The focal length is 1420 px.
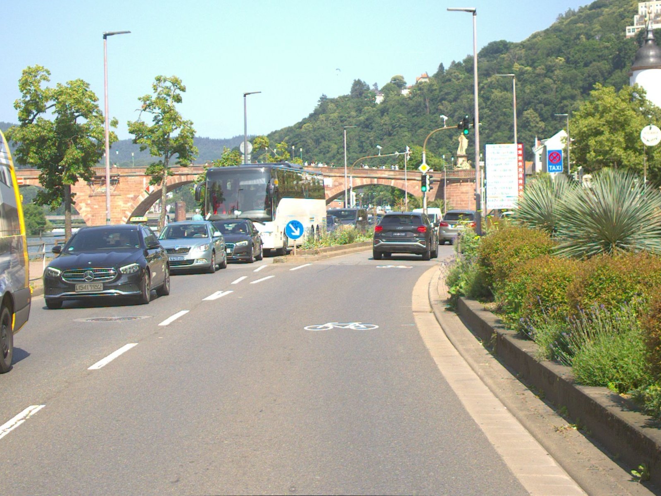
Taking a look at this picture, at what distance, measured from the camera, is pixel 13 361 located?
1415 cm

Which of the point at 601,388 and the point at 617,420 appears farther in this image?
the point at 601,388

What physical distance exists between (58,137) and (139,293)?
22113mm

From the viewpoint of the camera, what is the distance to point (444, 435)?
9.85 meters

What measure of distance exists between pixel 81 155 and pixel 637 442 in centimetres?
3945

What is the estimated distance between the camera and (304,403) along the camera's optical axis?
11.6m

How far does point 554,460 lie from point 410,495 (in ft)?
4.36

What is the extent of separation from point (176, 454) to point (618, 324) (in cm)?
335

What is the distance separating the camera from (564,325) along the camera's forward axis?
41.6 ft

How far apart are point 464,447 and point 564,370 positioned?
1925 millimetres

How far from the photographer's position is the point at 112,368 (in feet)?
48.0

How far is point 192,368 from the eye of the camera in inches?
574

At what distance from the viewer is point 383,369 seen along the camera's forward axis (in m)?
14.1

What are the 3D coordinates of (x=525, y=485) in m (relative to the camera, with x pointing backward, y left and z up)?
(-7.87, -1.08, -1.30)

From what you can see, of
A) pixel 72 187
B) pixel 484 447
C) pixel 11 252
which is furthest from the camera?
pixel 72 187

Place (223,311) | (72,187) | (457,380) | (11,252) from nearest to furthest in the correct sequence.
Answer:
1. (457,380)
2. (11,252)
3. (223,311)
4. (72,187)

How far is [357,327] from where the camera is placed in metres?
19.1

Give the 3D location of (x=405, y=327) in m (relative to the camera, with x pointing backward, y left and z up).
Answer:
(-18.99, -1.00, -1.05)

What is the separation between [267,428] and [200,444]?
0.82 meters

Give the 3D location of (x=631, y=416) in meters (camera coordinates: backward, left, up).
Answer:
(-8.53, -1.80, -1.00)

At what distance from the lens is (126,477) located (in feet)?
27.6

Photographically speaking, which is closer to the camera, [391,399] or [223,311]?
[391,399]

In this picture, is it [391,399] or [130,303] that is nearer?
[391,399]
